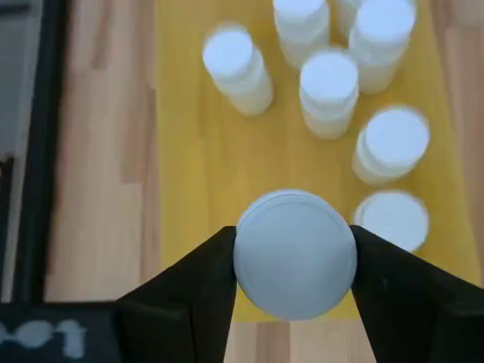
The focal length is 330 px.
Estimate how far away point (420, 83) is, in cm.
26.2
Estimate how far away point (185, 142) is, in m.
0.293
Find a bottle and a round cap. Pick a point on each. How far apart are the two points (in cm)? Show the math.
Bottle: at (233, 58), depth: about 21.8 cm
Round cap: at (295, 252), depth: about 9.0 cm
Offset across the image: about 10.7 cm
Depth offset = 21.8 - 9.0 = 12.8 cm
Straight-line distance = sqrt(offset across the image^2 + depth offset^2) = sqrt(10.7^2 + 12.8^2) = 16.7 cm
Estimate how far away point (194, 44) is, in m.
0.305
